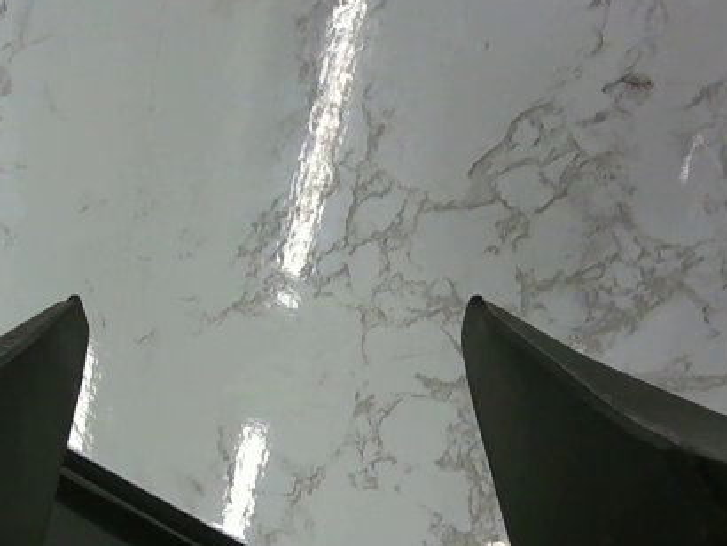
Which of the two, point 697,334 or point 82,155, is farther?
point 82,155

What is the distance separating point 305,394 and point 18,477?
0.171m

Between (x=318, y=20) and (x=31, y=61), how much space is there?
13.1 centimetres

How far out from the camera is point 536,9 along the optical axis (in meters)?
0.208

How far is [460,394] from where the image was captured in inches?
10.05

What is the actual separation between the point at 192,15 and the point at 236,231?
0.270ft

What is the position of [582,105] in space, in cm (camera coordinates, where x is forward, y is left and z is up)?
(21.3, -6.5, 5.0)

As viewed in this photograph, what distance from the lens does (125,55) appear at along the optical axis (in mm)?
256

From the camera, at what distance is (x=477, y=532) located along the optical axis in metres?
0.270

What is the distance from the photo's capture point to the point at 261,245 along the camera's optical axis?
0.263m

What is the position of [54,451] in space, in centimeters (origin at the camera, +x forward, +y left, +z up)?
(12.5, 5.7, -3.3)

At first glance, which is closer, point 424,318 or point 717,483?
point 717,483

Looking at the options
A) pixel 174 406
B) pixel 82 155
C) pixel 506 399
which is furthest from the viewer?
pixel 174 406

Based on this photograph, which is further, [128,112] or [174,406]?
[174,406]

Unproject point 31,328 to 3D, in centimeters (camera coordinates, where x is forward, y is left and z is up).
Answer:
(12.1, 6.0, -1.0)

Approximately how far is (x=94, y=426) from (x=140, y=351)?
5.4 centimetres

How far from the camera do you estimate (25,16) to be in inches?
10.45

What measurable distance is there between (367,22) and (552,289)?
106mm

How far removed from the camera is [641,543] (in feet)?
0.273

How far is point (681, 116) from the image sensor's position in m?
0.206

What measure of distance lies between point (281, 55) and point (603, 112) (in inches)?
4.19

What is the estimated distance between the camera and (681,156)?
0.209m

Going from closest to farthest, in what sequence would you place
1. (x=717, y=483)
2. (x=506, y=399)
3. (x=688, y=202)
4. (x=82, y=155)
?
1. (x=717, y=483)
2. (x=506, y=399)
3. (x=688, y=202)
4. (x=82, y=155)
